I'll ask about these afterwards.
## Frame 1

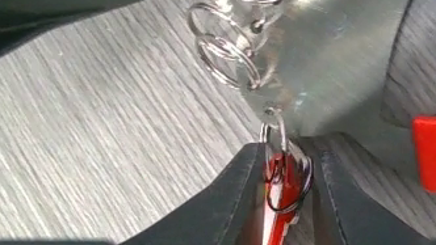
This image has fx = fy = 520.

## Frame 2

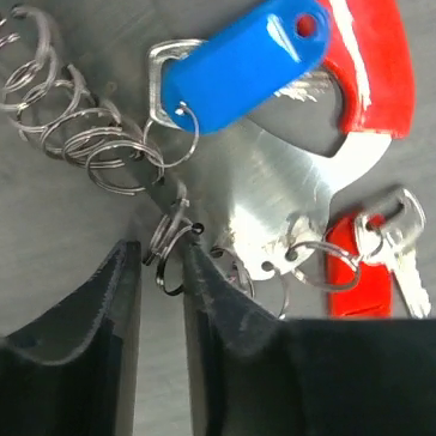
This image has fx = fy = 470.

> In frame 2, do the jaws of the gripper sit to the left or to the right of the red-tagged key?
left
